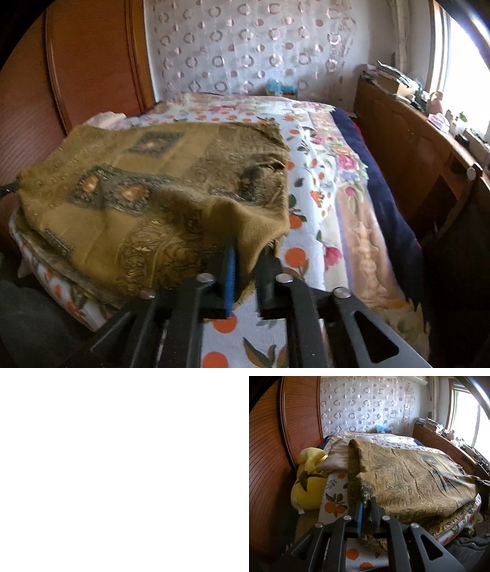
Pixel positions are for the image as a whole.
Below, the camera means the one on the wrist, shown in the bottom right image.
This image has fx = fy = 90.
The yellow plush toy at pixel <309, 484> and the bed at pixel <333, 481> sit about 159 millimeters from each other.
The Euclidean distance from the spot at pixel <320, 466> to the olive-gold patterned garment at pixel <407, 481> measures 230 millimeters.
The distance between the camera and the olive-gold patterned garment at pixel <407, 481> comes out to 198 millimeters.
